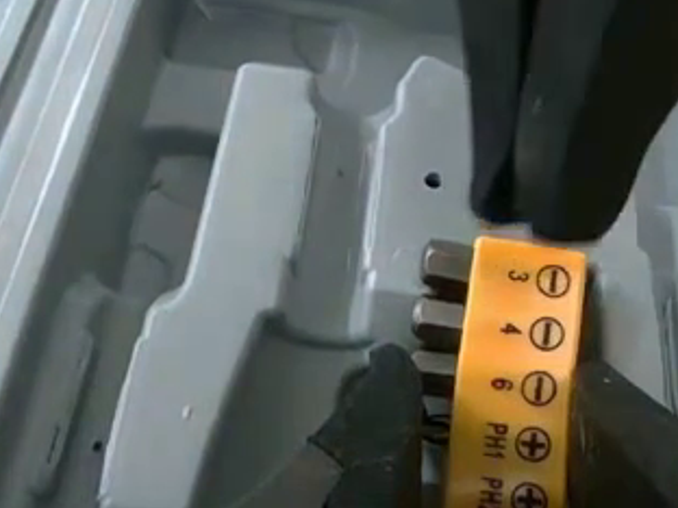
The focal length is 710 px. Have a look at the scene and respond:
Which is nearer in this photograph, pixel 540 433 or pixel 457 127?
pixel 540 433

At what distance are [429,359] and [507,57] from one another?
0.04 m

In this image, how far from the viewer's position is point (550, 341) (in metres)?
0.10

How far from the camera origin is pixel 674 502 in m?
0.06

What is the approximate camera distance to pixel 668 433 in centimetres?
7.2

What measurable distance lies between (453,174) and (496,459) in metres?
0.05

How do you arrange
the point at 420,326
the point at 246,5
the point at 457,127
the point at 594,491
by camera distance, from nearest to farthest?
the point at 594,491
the point at 420,326
the point at 457,127
the point at 246,5

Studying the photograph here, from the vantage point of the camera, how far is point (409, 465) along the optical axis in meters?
0.07

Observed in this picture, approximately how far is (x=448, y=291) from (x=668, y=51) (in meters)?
0.05

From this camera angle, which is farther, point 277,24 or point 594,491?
point 277,24

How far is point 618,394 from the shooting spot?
0.08 meters

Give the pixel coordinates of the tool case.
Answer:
(170, 302)

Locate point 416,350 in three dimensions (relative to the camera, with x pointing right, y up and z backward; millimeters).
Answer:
(12, -15, -109)

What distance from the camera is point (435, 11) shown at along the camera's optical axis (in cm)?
14.5

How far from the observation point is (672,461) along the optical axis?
6.6 centimetres

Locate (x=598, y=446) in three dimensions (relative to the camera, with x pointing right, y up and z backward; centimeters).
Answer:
(2.9, -2.2, -7.6)

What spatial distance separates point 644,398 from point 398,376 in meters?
0.03

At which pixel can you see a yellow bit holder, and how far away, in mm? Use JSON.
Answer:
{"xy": [513, 417], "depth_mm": 95}

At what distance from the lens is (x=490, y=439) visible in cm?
9.5
